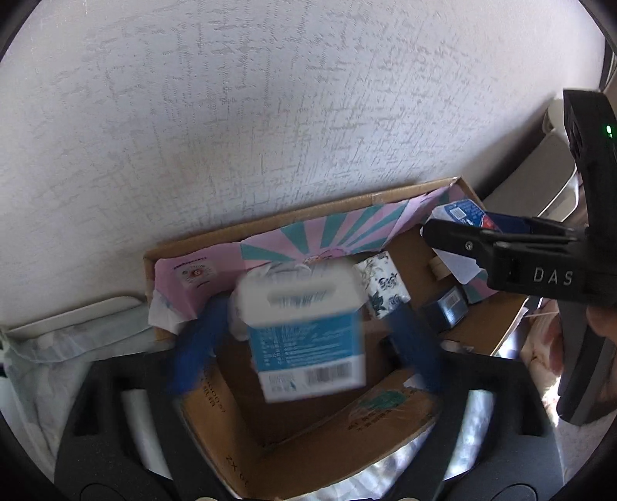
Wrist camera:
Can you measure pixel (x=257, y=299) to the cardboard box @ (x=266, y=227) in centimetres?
approx. 6.1 centimeters
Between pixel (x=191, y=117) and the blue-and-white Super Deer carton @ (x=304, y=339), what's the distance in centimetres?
approx. 9.4 centimeters
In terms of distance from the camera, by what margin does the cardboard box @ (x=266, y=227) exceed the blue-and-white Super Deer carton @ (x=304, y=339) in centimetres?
approx. 5.5 centimeters
